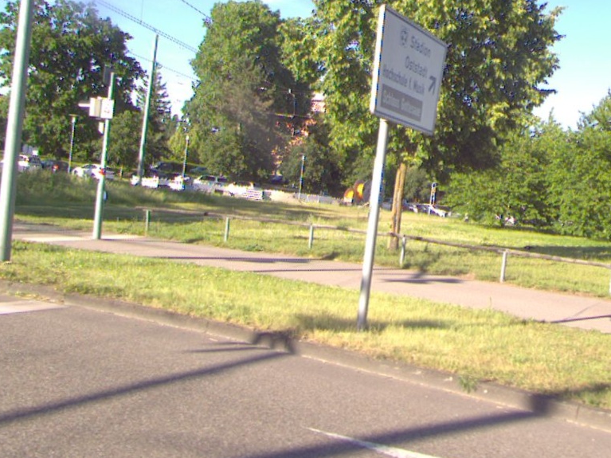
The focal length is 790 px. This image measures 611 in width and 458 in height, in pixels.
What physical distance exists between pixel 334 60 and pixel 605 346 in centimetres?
1053

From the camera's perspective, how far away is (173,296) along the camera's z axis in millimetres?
9791

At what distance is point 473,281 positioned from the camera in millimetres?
15703

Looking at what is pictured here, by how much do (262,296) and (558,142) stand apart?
4488cm

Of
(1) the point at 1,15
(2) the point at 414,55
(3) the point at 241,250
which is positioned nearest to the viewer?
(2) the point at 414,55

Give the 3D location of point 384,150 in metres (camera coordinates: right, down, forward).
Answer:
(2.07, -1.95, 20.34)

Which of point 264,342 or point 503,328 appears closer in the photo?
point 264,342

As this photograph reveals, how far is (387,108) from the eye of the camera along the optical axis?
8.54 m

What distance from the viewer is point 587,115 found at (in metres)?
47.5

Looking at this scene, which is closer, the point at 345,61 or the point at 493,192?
the point at 345,61

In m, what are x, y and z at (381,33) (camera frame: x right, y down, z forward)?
(0.78, -1.89, 7.92)

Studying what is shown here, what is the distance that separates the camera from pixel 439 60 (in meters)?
9.44

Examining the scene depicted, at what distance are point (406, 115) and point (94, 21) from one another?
253 feet

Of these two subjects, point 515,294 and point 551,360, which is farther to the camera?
point 515,294

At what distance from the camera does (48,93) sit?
76.5 m

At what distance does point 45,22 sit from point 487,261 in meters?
68.8

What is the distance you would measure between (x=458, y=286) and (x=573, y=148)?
32923 mm

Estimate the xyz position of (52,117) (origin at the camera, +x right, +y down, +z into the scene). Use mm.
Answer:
(-23387, -10160, 79532)

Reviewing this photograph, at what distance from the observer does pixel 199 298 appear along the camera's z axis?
31.5 ft

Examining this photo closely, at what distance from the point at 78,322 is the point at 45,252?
5.71 meters

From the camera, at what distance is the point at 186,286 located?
10733 mm

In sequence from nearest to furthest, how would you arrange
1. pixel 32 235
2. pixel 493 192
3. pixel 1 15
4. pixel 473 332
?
pixel 473 332
pixel 32 235
pixel 493 192
pixel 1 15

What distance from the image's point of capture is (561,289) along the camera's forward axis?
15108mm
